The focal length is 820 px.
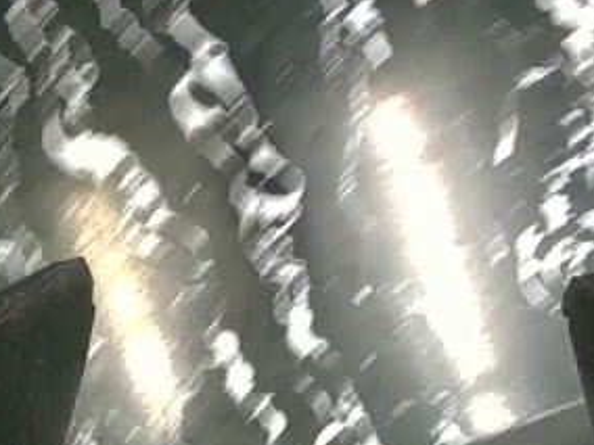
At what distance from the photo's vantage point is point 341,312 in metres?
0.357

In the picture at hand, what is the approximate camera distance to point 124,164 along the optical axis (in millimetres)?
345

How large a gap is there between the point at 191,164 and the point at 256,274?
2.15 inches

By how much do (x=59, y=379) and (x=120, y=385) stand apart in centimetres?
23.1

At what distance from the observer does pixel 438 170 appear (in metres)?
0.351

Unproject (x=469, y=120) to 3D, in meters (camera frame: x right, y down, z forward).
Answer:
(0.075, -0.045, 0.349)

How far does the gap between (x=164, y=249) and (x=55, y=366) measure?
0.728 ft

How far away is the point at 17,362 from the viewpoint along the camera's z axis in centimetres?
11.4

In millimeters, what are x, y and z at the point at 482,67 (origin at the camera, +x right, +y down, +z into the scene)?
(80, -67, 347)

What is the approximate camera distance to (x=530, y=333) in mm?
362

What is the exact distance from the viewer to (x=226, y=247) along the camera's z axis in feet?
1.152

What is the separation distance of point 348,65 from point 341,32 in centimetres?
1.4

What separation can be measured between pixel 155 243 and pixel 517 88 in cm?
16.9

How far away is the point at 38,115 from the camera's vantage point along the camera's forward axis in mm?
341

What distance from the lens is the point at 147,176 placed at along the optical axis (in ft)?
1.136

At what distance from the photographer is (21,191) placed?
345 millimetres

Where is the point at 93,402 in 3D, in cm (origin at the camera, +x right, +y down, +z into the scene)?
(-8.6, 7.6, 35.6)

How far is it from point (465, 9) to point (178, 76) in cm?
12.5
